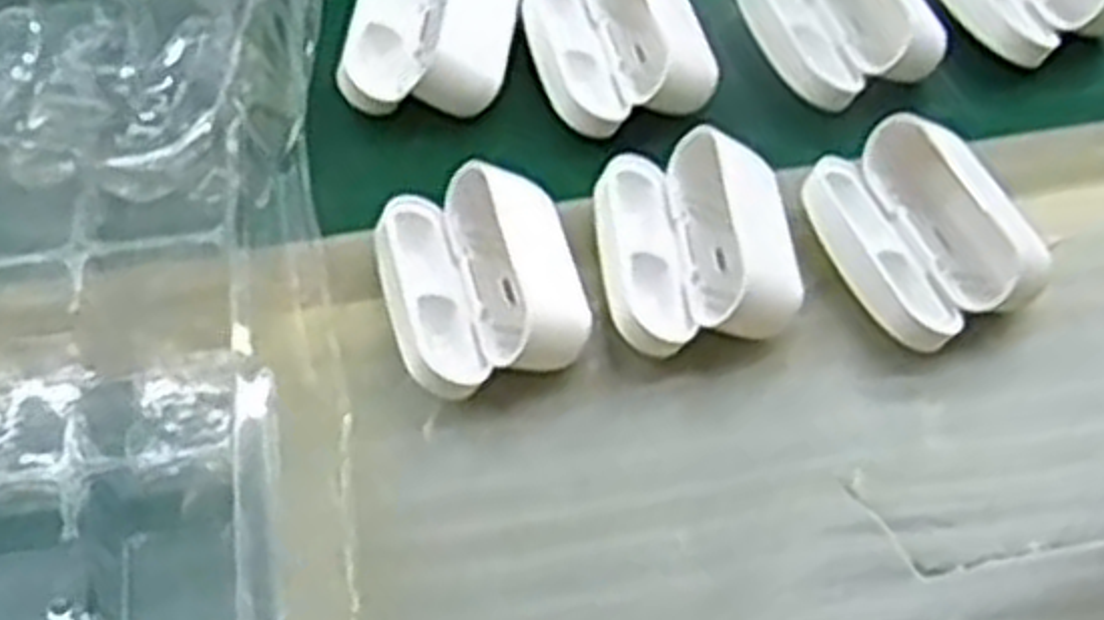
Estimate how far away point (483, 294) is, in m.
0.372
